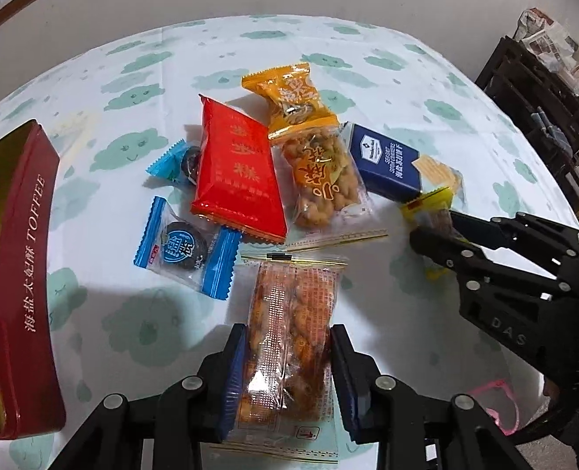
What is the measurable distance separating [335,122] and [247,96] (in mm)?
89

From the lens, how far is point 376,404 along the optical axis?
0.066 m

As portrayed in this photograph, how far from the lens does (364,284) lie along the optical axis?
0.158 m

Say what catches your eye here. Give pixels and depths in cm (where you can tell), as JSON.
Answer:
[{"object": "toffee tin", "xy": [22, 272]}, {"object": "flat red foil pouch", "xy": [238, 175], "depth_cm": 14.5}, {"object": "orange pillow packet", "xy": [291, 96], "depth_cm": 20.2}]

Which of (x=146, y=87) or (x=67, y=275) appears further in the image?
(x=146, y=87)

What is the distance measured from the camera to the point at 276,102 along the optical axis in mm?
197

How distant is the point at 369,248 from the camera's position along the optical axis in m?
0.171

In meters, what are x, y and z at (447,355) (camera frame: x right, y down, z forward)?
(0.103, 0.075, 0.141)

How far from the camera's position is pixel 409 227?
18.4 cm

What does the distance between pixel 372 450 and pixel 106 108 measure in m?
0.366

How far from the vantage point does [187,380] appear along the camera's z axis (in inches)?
2.79

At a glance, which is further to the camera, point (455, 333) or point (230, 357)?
point (455, 333)

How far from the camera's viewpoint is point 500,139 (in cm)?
30.4

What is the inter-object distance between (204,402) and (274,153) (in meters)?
0.165

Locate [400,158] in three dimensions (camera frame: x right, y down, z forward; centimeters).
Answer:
(8.6, -6.2, 19.6)

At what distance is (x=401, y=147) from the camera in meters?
0.203

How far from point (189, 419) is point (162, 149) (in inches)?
7.59

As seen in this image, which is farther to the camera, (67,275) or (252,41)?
(252,41)
